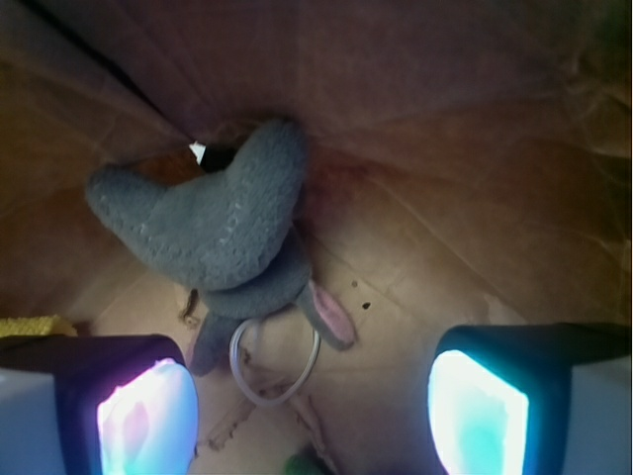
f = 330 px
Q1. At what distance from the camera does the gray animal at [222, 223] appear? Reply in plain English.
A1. Around 3.3 inches.

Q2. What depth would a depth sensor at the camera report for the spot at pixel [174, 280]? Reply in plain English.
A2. Roughly 3.7 inches.

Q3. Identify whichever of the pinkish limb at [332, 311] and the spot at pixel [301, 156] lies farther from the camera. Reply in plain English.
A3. The pinkish limb at [332, 311] is deeper.

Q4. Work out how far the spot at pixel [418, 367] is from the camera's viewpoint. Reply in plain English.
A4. Depth: 4.5 inches.

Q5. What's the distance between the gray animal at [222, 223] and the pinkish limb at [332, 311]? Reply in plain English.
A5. That's roughly 2.1 inches.

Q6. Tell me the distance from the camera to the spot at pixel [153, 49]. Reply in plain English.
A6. That's 2.4 inches.

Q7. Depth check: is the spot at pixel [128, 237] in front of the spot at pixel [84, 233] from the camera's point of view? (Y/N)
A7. Y.

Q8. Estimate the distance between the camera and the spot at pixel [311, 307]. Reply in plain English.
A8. It's about 4.4 inches away.

